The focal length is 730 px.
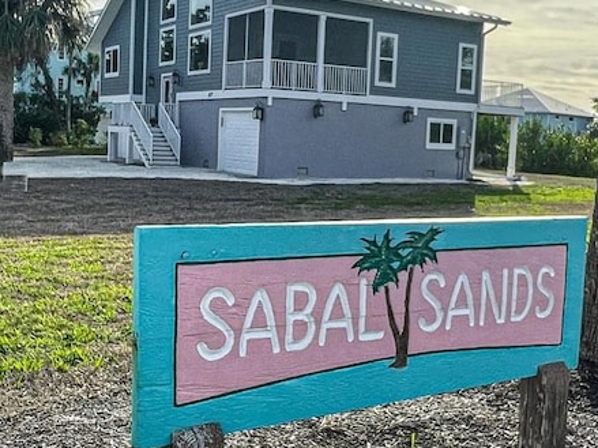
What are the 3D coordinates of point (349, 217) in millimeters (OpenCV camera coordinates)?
(779, -108, 11342)

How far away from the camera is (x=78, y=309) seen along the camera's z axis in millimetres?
5213

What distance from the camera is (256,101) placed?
753 inches

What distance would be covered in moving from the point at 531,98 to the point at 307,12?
135 ft

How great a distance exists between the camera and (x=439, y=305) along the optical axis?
8.55 feet

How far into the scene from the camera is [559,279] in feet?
9.71

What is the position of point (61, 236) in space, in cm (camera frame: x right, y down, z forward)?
(-277, 14, 858)

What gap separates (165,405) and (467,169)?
21.8 m

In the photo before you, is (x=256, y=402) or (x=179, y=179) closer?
(x=256, y=402)

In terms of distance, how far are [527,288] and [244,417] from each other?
4.29ft

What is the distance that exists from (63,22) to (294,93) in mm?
6408

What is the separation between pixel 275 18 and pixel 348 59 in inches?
103

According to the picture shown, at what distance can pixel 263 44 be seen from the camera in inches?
771

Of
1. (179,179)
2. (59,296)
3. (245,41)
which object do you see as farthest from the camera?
(245,41)

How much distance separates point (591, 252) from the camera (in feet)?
13.3

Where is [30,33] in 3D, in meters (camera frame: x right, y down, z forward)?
(-6.73, -4.78, 18.19)

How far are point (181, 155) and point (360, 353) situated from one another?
20.6 m

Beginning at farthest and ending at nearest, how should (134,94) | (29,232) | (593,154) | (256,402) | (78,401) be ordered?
(593,154)
(134,94)
(29,232)
(78,401)
(256,402)

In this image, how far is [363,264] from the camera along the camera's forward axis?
2.36 metres

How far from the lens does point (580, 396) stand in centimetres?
369

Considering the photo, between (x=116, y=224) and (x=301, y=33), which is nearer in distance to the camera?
(x=116, y=224)

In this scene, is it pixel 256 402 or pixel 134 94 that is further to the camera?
pixel 134 94

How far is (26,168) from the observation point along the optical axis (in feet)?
65.8
